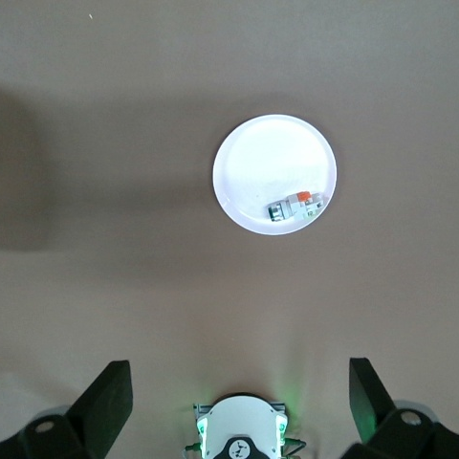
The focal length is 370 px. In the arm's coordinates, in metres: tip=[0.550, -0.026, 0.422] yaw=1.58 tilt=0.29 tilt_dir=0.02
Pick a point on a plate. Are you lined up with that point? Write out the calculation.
Plate: pixel (276, 157)
Where the gripper would land: (252, 157)
Gap right in the image ≈ 0.036 m
Gap up in the image ≈ 0.000 m
Image right, in the arm's axes = (cos(yaw), sin(yaw)) = (cos(1.58), sin(1.58)) = (-0.009, 1.000)
Image up, in the arm's axes = (-sin(yaw), cos(yaw)) = (-1.000, -0.009)
Move = gap right × image right + gap up × image up = 0.036 × (-0.009, 1.000) + 0.000 × (-1.000, -0.009) = (0.000, 0.036) m
New position = tip + move = (0.550, -0.026) + (0.000, 0.036) = (0.550, 0.010) m
Length of the move = √(0.000² + 0.036²) = 0.036 m
Lined up (within 0.02 m)? 0.036 ≥ 0.02, so no
